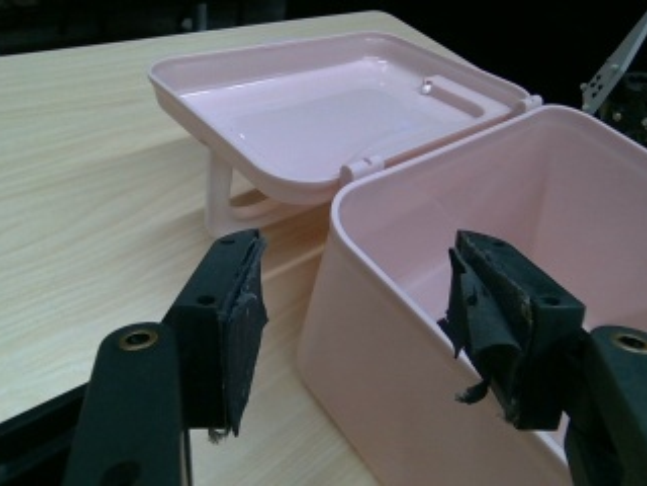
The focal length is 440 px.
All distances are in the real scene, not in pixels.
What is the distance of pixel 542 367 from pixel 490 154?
0.208m

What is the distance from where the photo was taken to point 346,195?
0.595ft

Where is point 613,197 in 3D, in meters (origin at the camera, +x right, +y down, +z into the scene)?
(0.186, -0.029, 0.281)

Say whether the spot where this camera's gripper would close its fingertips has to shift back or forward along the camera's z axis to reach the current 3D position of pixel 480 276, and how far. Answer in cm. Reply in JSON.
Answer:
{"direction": "back", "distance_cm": 1.9}

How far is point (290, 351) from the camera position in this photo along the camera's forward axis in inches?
10.56

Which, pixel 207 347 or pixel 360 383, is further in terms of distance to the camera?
pixel 360 383

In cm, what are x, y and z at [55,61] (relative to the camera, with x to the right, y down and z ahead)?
(-26.3, -17.8, 42.6)

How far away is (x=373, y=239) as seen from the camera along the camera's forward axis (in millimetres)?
234

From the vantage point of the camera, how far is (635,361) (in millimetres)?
64

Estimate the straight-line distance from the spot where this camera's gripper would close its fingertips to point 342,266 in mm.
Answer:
61

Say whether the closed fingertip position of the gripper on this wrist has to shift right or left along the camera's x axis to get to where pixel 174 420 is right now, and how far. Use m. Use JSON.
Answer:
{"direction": "left", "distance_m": 0.028}

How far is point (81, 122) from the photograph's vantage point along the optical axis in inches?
14.66

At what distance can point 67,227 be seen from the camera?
0.296 m

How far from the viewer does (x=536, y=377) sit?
0.077m

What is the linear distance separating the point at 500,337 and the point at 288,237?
0.848ft

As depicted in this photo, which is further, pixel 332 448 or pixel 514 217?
pixel 514 217

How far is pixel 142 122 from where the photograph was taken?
38.9 centimetres

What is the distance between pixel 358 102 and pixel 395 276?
130mm

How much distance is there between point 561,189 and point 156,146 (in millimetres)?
316

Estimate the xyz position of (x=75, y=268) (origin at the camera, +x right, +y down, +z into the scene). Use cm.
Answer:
(-15.8, 1.6, 27.7)

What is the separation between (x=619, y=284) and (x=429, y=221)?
0.143 meters

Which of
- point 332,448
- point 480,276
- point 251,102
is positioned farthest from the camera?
point 251,102

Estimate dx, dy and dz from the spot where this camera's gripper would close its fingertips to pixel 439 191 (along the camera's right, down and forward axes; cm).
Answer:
(5.6, -3.6, 13.4)

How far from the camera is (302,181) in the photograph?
0.650ft

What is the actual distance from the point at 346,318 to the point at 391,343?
2.7 cm

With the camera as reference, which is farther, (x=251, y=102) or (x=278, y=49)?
(x=278, y=49)

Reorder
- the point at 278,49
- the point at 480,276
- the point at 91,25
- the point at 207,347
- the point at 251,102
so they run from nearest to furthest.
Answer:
1. the point at 207,347
2. the point at 480,276
3. the point at 251,102
4. the point at 278,49
5. the point at 91,25
